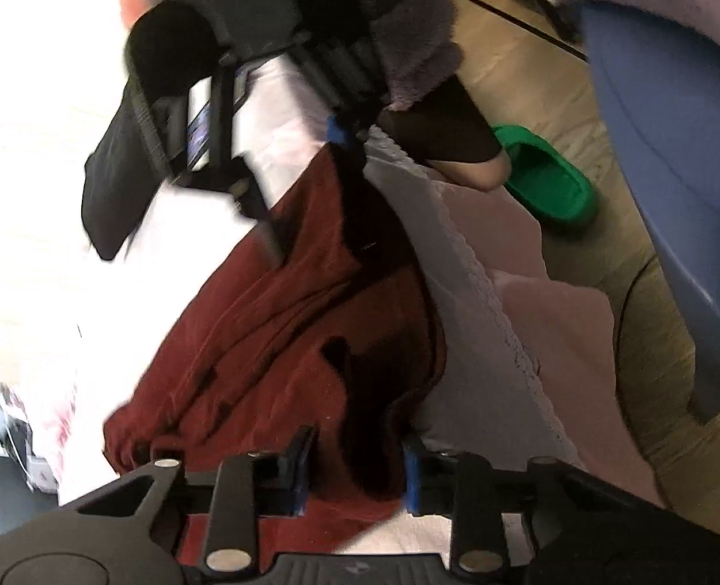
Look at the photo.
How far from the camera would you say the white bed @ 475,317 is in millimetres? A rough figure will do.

231

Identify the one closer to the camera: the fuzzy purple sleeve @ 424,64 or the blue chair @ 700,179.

blue chair

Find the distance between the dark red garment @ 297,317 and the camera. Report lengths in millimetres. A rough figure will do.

202

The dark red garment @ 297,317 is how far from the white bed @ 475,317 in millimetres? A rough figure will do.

98

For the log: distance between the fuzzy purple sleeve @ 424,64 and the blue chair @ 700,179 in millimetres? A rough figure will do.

254

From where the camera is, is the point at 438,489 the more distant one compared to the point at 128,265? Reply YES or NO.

NO

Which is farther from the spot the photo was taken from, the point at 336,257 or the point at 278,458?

point at 336,257

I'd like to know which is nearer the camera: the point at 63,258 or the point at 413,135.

point at 413,135

